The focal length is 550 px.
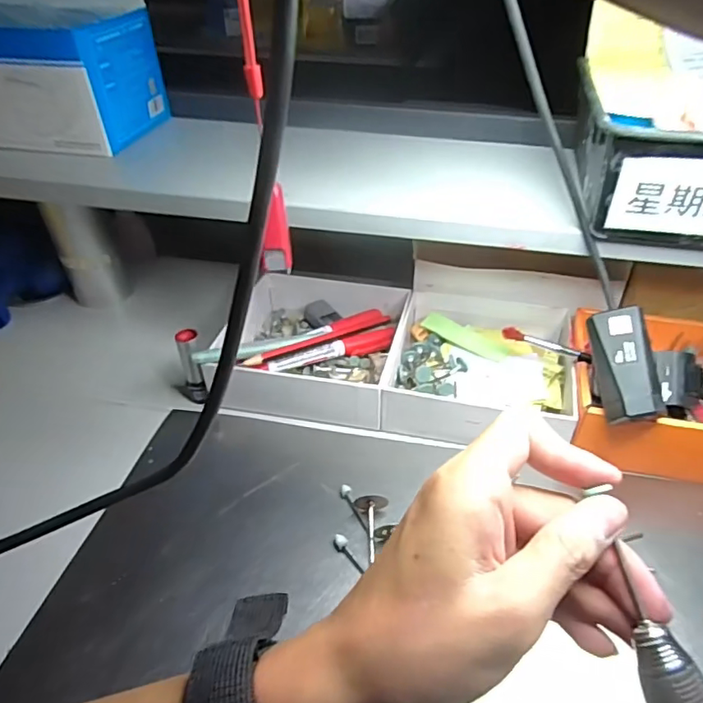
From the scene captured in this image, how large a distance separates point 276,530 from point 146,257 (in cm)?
36.9

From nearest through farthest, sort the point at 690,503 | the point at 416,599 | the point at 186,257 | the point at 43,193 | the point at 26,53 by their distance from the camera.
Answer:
the point at 416,599
the point at 690,503
the point at 26,53
the point at 43,193
the point at 186,257

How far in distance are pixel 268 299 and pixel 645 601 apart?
39.4 cm

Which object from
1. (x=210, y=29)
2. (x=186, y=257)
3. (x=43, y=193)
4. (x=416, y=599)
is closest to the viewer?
(x=416, y=599)

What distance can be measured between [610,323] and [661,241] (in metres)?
0.05

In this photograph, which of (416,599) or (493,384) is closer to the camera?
(416,599)

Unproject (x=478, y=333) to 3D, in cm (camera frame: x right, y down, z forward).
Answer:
(10.6, -1.3, 44.5)

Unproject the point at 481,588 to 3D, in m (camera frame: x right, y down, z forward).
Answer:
(0.041, 0.075, 0.164)

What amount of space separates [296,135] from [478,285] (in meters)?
0.18

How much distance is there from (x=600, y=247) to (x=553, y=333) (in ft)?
0.44

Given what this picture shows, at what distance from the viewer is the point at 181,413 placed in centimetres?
42.4

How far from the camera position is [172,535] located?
0.33m

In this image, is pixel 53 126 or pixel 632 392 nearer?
pixel 632 392

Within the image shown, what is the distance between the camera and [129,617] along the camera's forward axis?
29.1 centimetres

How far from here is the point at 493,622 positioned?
15.6 cm

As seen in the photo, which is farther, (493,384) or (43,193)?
(43,193)

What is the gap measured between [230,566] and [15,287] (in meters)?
0.37

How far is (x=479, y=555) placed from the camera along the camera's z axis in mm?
169

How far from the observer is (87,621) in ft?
0.96

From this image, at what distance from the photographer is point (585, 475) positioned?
18.5cm

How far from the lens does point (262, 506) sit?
0.34 m

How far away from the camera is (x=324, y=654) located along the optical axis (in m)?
0.16

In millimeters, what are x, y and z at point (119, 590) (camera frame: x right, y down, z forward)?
(-128, 134, 306)
